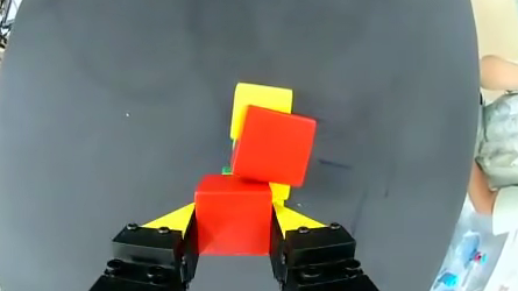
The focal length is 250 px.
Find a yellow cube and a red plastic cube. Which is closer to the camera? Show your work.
Yellow cube: at (249, 96), depth ≈ 12.9 cm
Red plastic cube: at (272, 149), depth ≈ 9.8 cm
Depths: 9.8 < 12.9
Closer to the camera: red plastic cube
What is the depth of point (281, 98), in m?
0.128
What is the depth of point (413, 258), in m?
0.220
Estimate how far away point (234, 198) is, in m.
0.093
